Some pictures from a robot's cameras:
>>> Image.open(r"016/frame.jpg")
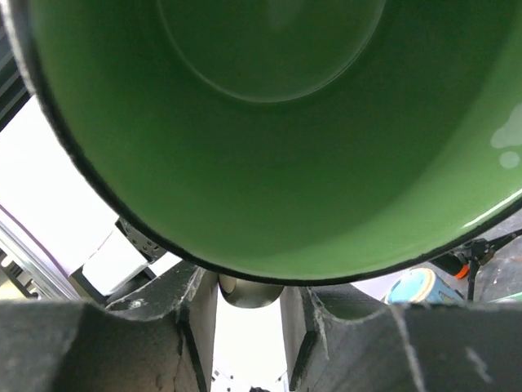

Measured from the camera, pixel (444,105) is 10.8 cm away.
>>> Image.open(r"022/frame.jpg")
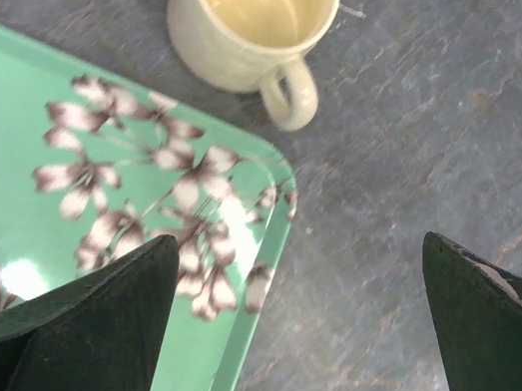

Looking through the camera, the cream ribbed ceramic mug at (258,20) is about 32.5 cm away.
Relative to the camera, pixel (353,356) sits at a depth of 35.8 cm.
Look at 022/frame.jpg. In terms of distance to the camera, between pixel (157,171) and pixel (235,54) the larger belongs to pixel (157,171).
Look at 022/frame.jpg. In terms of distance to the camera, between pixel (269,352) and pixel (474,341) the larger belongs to pixel (269,352).
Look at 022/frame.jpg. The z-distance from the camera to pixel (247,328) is 31.6 cm.
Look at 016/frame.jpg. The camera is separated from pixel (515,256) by 54.4 cm.
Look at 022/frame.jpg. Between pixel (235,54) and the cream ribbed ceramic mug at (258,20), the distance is 8.8 cm.
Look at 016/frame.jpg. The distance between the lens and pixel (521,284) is 49.6 cm.
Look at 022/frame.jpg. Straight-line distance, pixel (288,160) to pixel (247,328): 13.1 cm.
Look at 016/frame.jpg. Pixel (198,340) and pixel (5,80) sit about 261.4 cm from each other.
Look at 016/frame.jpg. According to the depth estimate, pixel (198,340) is 7.7 cm from the camera.
